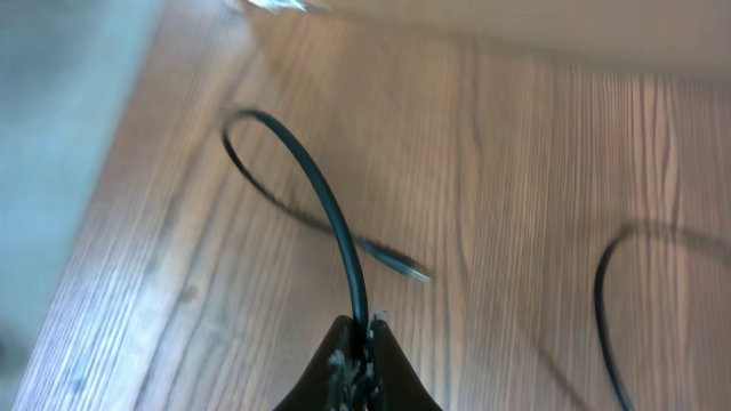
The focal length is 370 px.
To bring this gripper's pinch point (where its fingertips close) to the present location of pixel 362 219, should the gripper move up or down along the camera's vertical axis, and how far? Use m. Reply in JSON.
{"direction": "up", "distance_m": 0.024}

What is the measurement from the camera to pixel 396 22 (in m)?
0.306

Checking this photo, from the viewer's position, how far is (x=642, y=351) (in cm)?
25.7

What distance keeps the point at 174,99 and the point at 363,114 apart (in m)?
0.140

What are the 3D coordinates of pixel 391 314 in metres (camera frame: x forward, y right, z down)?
(0.248, 0.016, 0.072)

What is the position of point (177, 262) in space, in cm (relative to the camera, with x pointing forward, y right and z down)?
(24.3, -12.5, 3.7)

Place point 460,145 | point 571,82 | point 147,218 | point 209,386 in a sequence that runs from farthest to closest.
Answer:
point 571,82
point 460,145
point 147,218
point 209,386

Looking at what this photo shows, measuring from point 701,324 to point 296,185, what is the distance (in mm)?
308

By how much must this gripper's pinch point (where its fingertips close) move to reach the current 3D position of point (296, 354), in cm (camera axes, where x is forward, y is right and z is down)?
(14.1, -4.4, 6.1)

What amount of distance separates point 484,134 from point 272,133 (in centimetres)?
16.1

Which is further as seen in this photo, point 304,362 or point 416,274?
point 416,274

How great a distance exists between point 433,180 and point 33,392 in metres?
0.283

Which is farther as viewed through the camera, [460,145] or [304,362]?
[460,145]

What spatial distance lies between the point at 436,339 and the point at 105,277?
0.720 ft

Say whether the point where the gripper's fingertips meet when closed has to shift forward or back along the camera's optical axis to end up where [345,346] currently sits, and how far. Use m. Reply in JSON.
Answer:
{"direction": "back", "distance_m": 0.019}

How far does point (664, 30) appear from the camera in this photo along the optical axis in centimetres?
29.9

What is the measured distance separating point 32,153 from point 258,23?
18.6 centimetres

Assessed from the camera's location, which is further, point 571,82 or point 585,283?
point 571,82

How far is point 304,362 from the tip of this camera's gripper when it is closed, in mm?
160

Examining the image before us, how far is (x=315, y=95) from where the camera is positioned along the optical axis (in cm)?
28.3

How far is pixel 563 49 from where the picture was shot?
1.028 feet

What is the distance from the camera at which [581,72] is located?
0.311 metres

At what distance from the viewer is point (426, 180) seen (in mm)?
273

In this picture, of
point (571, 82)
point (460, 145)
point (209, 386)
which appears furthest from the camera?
point (571, 82)

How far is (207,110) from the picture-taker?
0.891 feet

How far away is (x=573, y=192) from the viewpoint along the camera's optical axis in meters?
0.282

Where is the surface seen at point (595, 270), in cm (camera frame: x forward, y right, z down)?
(26.8, 16.7, 4.6)
